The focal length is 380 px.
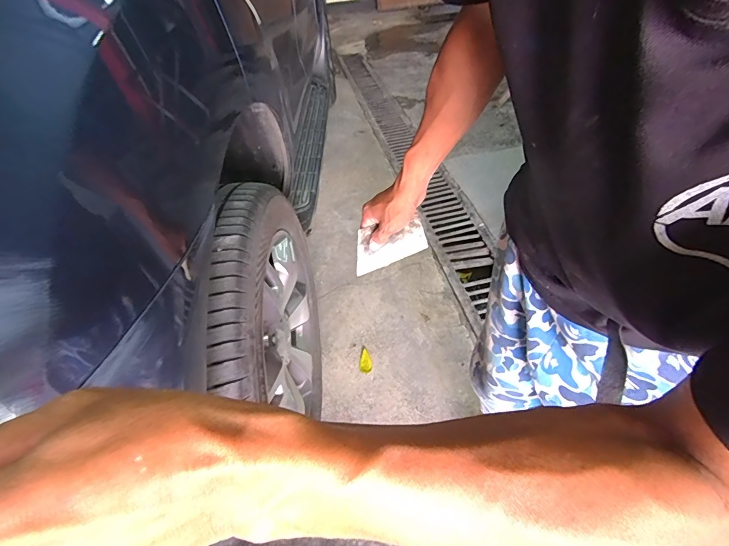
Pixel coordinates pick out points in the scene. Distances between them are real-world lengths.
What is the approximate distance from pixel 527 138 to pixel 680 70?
0.505 feet

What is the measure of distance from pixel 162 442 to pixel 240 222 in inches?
22.73

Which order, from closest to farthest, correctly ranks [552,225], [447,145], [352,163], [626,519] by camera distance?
[626,519], [552,225], [447,145], [352,163]

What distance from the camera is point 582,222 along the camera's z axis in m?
0.28

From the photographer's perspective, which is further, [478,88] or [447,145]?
[447,145]

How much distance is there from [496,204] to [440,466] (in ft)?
6.42

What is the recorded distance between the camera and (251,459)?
0.16 metres

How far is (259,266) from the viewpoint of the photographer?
67.5 centimetres

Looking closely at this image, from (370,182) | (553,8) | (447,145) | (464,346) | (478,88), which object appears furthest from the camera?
(370,182)

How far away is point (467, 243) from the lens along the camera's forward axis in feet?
5.83

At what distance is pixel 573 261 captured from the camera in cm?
34.7

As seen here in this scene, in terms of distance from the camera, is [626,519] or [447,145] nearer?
[626,519]

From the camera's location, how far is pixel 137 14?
78.8 centimetres

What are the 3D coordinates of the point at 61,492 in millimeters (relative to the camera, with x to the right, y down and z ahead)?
(-104, 75, 130)

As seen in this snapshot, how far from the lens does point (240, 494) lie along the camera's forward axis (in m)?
0.16

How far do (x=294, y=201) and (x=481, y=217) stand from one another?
962 millimetres

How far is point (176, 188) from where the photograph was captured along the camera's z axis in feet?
3.56

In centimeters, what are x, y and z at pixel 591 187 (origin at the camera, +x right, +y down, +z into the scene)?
(15.3, -5.8, 25.6)

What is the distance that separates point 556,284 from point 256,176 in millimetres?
931

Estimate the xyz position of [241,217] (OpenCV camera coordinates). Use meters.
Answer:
(-0.224, -0.100, 0.694)

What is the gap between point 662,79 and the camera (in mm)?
168

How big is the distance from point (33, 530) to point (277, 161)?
1.09 m

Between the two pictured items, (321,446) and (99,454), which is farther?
(321,446)
